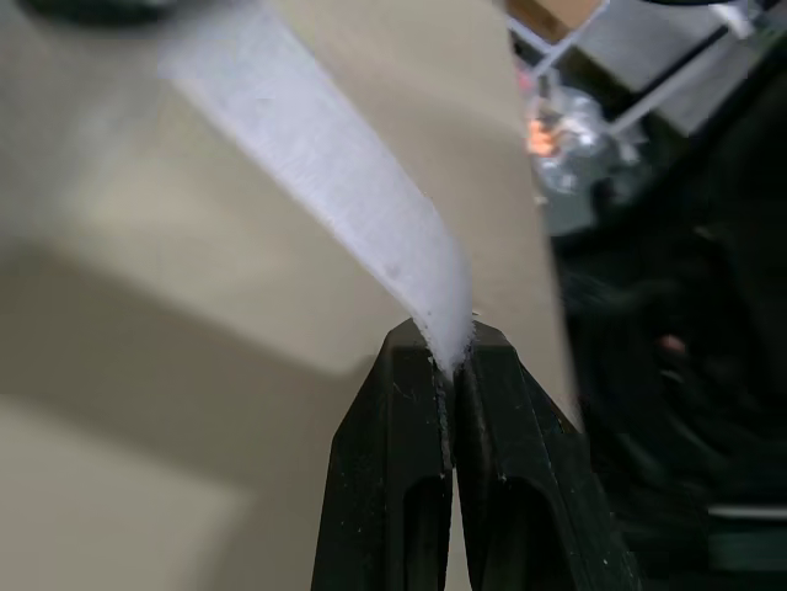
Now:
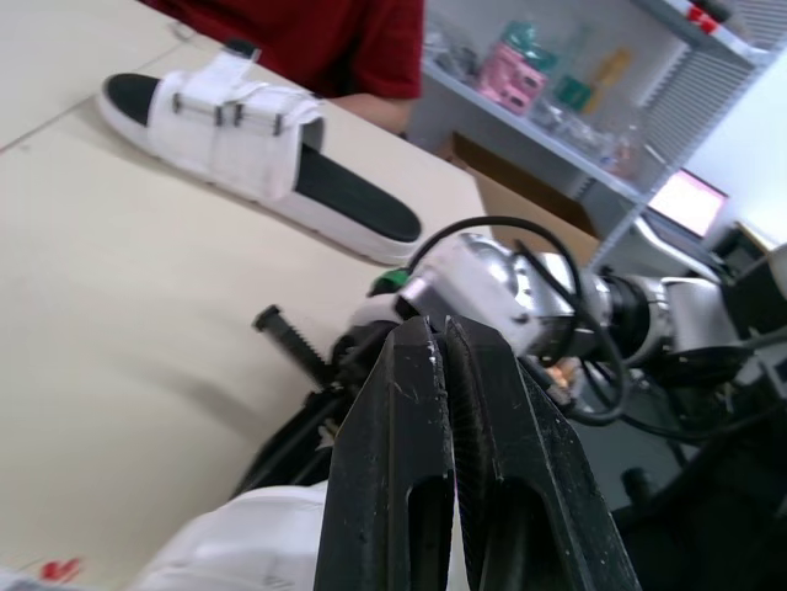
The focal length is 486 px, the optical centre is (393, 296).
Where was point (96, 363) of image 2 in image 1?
out of view
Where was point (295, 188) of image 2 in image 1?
out of view
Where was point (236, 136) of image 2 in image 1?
out of view
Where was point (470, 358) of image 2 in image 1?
on the gripper
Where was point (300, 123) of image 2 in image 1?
out of view
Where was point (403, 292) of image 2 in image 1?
out of view
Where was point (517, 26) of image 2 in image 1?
out of view
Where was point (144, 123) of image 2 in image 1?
out of view
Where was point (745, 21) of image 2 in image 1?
out of view
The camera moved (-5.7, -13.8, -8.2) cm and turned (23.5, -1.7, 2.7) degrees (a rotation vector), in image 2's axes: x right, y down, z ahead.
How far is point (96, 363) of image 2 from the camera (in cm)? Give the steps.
Match in image 1: out of view, so can't triangulate
Depth: about 21.3 cm
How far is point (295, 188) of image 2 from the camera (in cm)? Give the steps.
Match in image 1: out of view, so can't triangulate
Depth: about 35.9 cm
